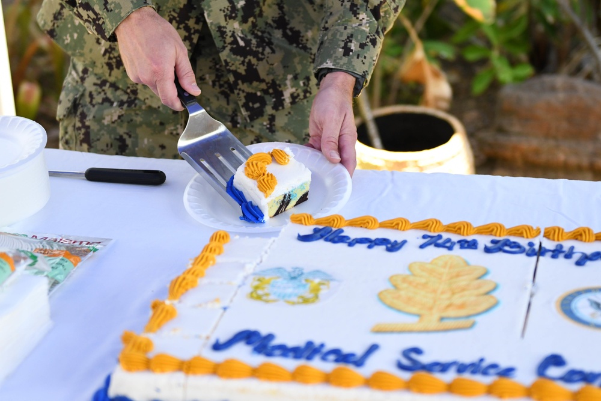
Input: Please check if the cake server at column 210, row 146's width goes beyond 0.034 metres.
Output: yes
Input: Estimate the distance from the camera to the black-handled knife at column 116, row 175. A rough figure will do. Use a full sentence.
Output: Seen from the camera, the black-handled knife at column 116, row 175 lies at a depth of 1.4 metres.
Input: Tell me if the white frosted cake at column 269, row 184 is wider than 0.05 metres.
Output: yes
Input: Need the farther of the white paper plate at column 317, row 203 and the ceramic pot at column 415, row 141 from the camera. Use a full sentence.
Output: Between the white paper plate at column 317, row 203 and the ceramic pot at column 415, row 141, the greater distance from the camera belongs to the ceramic pot.
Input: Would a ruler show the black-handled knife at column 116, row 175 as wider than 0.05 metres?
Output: no
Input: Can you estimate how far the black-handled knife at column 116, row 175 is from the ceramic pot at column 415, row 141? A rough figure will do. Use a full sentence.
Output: Measured in 3D, the distance from the ceramic pot at column 415, row 141 to the black-handled knife at column 116, row 175 is 1.0 metres.
